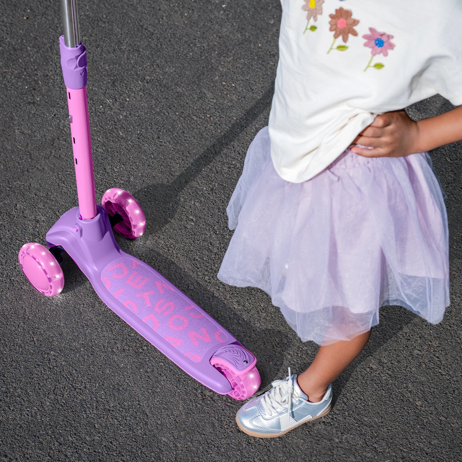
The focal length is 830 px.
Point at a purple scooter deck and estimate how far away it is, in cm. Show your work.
Pixel: (148, 301)
Edge pixels: (59, 220), (229, 384)
Span in pixels = √((229 − 59)² + (384 − 220)²) = 236 px
Real span ≈ 46.4 cm
Depth = focal length × real span / span in pixels = 830 × 46.4 / 236 = 163.2 cm
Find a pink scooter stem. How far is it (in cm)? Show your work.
Pixel: (77, 107)
Edge pixels: (66, 0), (88, 218)
Span in pixels = √((88 − 66)² + (218 − 0)²) = 219 px
Real span ≈ 38.2 cm
Depth = focal length × real span / span in pixels = 830 × 38.2 / 219 = 144.8 cm
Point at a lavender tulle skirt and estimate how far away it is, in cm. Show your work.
Pixel: (340, 242)
Edge pixels: (229, 225), (447, 249)
Span in pixels = √((447 − 229)² + (249 − 225)²) = 219 px
Real span ≈ 34.6 cm
Depth = focal length × real span / span in pixels = 830 × 34.6 / 219 = 131.1 cm
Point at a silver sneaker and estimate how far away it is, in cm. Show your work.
Pixel: (281, 410)
Edge pixels: (237, 423), (331, 394)
Span in pixels = √((331 − 237)² + (423 − 394)²) = 98 px
Real span ≈ 18.0 cm
Depth = focal length × real span / span in pixels = 830 × 18.0 / 98 = 152.4 cm
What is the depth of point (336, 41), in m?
1.160
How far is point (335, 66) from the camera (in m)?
1.168
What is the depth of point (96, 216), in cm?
162.1
